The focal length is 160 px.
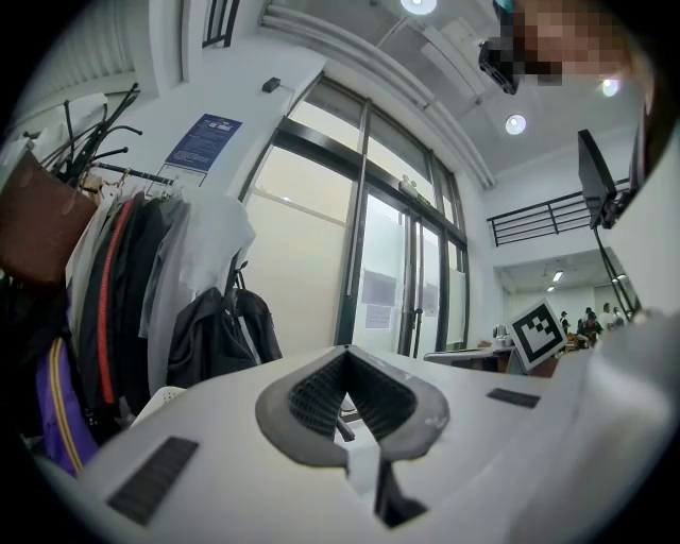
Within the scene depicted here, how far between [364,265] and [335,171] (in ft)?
3.21

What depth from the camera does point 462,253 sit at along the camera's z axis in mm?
2689

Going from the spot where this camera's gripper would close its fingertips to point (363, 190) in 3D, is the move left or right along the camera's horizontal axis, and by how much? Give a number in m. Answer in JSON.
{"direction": "right", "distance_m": 0.204}

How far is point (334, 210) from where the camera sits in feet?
4.54

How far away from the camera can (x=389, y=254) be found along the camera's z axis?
1612 millimetres

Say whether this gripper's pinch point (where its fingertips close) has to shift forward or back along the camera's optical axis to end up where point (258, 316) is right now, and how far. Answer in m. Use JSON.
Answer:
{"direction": "forward", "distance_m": 0.470}

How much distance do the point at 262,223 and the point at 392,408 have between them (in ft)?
4.06

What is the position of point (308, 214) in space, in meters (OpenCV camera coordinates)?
(-0.278, -0.463, 1.253)

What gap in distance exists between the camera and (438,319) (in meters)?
1.94

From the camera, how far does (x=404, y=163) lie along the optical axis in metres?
2.13

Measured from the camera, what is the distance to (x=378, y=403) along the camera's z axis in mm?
74

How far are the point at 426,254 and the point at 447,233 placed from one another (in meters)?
0.81

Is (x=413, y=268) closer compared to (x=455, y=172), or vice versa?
(x=413, y=268)

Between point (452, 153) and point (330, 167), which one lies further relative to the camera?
point (452, 153)

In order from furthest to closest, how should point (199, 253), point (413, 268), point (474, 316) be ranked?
point (474, 316)
point (413, 268)
point (199, 253)

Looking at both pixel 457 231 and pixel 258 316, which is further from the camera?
pixel 457 231

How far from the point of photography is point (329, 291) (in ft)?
4.11

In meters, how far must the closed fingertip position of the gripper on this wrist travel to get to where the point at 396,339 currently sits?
1.66

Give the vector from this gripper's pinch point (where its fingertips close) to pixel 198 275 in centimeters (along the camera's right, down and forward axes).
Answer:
(-53.2, -3.6, 35.7)

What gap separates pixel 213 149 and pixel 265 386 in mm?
1148

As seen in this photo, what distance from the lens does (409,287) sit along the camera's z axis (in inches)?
65.51

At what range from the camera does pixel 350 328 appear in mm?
1242

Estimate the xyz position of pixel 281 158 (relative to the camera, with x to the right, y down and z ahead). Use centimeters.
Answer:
(-54.3, -98.5, 119.5)

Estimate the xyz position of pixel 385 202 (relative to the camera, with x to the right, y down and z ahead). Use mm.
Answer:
(475, -771, 1699)

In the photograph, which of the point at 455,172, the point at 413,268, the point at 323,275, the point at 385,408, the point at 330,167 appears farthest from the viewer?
the point at 455,172

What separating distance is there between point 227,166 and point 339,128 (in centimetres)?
159.0

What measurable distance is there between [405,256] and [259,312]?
1578 mm
